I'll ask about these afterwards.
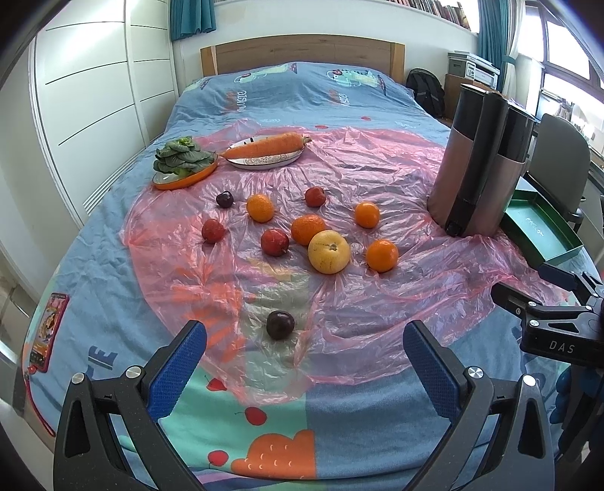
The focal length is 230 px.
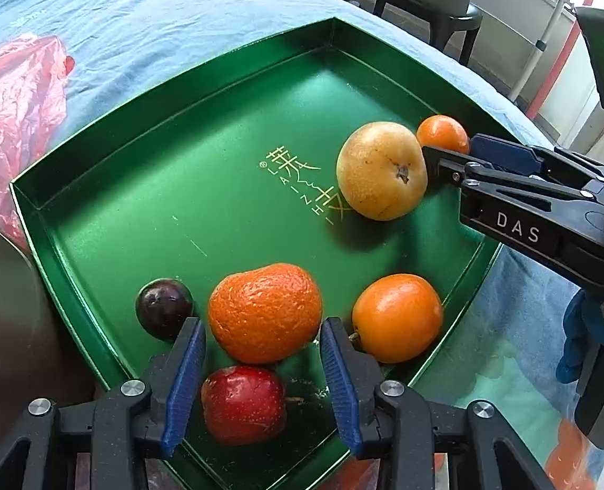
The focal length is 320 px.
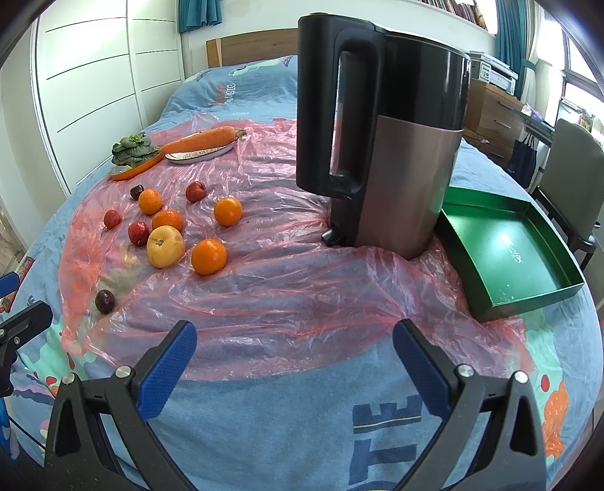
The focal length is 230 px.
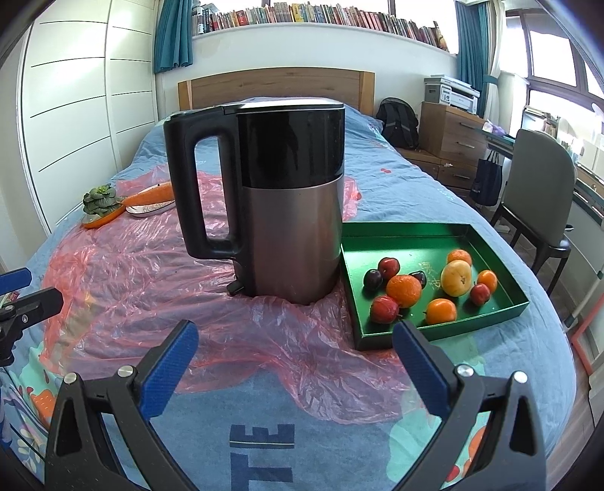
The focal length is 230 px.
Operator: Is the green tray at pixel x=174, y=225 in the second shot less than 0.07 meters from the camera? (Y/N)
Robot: N
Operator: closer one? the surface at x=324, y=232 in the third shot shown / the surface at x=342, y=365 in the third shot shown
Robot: the surface at x=342, y=365 in the third shot shown
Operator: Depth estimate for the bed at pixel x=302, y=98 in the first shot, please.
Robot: 0.954 meters
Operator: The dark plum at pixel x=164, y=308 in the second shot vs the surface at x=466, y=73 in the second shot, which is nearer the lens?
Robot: the dark plum at pixel x=164, y=308 in the second shot
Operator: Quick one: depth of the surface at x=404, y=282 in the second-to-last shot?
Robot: 0.209 meters
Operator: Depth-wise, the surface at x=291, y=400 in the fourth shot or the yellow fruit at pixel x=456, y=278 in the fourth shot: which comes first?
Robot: the surface at x=291, y=400 in the fourth shot
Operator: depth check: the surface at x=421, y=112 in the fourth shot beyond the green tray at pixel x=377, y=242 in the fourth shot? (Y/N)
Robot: Y
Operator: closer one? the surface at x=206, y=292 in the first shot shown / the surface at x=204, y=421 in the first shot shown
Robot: the surface at x=204, y=421 in the first shot shown
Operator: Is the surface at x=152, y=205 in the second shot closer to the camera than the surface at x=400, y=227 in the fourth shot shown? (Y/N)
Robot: Y
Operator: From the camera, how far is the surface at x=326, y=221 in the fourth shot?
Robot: 0.243 meters
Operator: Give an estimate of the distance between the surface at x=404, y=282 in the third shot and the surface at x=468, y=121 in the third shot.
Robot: 1.848 meters
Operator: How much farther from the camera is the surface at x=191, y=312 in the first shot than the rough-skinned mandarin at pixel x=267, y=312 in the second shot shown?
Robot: 0.121 meters
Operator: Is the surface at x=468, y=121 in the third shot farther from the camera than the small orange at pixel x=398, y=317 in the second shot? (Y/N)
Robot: Y
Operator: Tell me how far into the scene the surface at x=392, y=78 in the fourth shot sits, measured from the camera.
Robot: 1.355 meters
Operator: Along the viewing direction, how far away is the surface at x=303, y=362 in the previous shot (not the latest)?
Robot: 0.173 meters
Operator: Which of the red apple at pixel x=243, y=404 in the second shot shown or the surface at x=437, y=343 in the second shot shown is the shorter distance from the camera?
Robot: the red apple at pixel x=243, y=404 in the second shot shown
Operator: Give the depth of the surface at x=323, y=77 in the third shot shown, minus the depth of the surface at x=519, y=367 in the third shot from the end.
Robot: -0.038 meters
